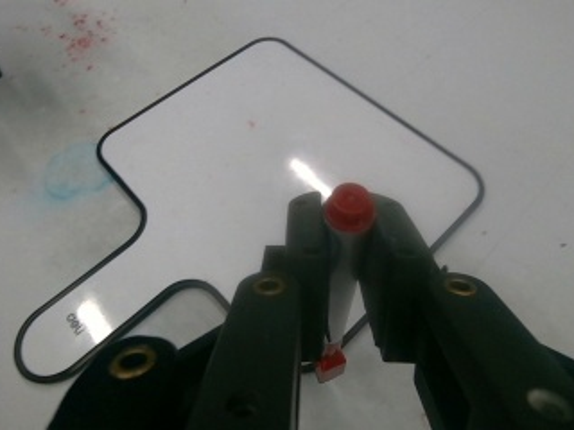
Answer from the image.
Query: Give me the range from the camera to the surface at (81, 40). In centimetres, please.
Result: 32.4
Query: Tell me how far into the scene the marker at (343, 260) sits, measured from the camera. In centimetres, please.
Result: 9.4
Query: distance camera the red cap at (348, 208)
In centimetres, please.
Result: 8.9
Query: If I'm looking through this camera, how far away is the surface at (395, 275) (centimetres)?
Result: 7.5
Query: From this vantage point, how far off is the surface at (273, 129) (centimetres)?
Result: 25.8
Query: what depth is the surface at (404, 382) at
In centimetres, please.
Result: 18.0
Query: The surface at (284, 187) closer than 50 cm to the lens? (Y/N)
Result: Y
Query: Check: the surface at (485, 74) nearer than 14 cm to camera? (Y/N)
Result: N
